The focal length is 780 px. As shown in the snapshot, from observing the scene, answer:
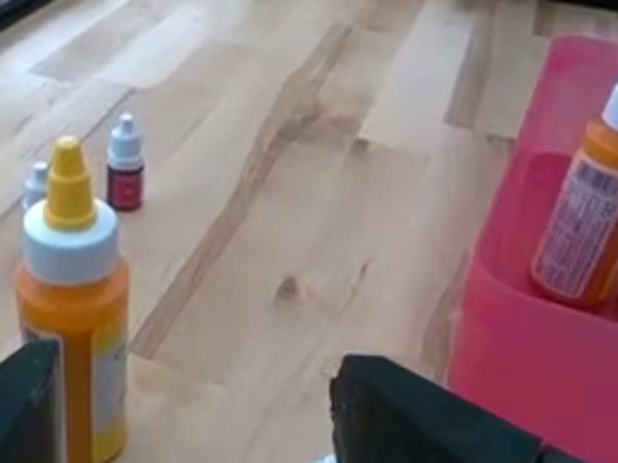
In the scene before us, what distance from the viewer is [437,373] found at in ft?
1.123

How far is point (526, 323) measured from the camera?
0.940 feet

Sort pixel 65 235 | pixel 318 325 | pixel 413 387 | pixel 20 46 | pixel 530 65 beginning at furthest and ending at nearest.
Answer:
pixel 530 65
pixel 20 46
pixel 318 325
pixel 65 235
pixel 413 387

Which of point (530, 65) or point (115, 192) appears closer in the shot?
point (115, 192)

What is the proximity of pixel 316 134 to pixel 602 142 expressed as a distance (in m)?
0.189

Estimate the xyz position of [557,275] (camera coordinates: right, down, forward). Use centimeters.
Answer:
(10.9, 2.0, 38.2)

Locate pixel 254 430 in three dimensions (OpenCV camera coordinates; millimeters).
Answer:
(-22, 77, 299)

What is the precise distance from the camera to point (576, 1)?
0.758m

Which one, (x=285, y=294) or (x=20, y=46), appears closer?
(x=285, y=294)

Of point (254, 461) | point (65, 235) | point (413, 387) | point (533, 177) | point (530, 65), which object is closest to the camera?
point (413, 387)

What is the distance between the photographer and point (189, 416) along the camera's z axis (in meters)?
0.299

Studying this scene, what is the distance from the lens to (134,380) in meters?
0.307

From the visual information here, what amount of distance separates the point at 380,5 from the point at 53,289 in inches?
21.94

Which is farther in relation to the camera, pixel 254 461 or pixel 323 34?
pixel 323 34

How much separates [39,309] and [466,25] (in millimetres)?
553

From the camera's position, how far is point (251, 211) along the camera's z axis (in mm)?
418

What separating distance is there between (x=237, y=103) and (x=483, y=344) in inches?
10.89

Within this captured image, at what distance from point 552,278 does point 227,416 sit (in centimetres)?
16.9

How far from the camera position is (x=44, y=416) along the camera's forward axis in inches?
3.37

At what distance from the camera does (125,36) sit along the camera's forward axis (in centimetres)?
59.0

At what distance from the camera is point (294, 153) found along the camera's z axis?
47.5cm

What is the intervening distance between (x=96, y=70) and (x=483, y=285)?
0.350 metres

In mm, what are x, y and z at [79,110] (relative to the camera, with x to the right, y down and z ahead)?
(-147, -78, 482)
